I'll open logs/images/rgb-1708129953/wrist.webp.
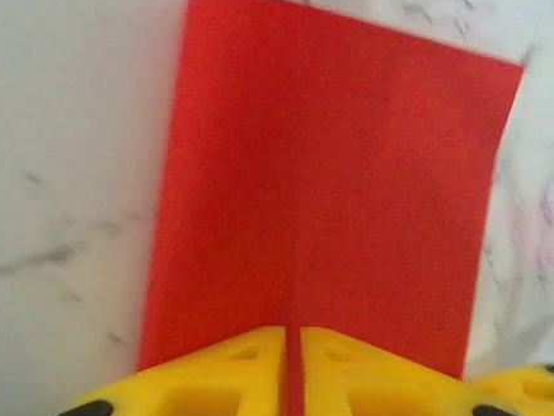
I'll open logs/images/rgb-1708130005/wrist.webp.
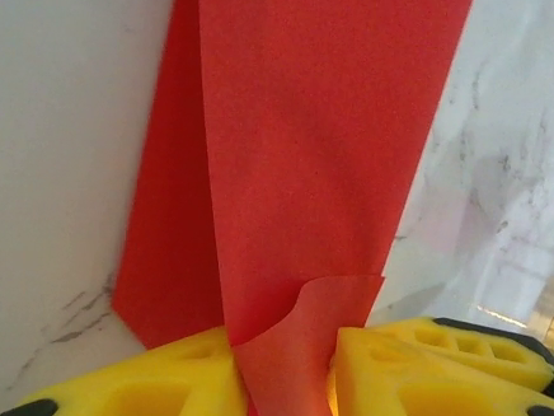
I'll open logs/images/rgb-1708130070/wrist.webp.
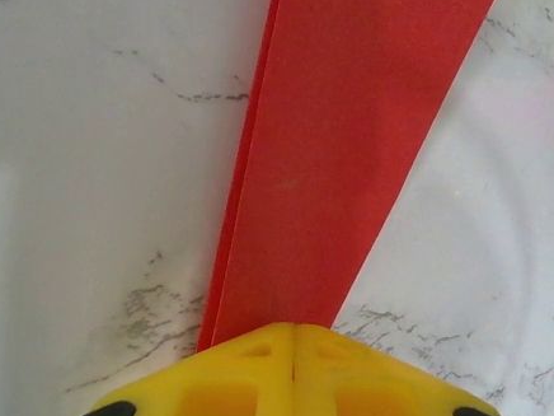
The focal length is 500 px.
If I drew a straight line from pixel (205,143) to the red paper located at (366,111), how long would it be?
33 millimeters
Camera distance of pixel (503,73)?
129 millimeters
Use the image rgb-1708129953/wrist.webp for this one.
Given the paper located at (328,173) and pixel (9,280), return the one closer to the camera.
pixel (9,280)
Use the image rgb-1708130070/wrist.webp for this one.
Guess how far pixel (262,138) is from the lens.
83 millimeters
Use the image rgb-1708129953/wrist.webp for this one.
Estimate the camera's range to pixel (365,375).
72 millimeters
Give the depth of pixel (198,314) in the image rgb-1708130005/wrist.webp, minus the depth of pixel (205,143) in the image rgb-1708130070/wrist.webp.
22 millimeters
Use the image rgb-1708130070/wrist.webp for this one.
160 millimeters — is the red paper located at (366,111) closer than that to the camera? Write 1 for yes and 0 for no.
1
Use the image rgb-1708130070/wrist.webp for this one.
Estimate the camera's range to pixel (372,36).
91 millimeters
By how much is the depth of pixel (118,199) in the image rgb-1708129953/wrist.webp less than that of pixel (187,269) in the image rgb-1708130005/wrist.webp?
26 millimeters
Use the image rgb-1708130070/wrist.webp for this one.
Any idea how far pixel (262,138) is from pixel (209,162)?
10 millimeters
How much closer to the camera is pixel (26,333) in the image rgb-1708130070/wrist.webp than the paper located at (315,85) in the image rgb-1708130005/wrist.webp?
41 millimeters
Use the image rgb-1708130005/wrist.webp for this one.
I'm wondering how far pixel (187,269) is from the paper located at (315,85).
48 millimeters
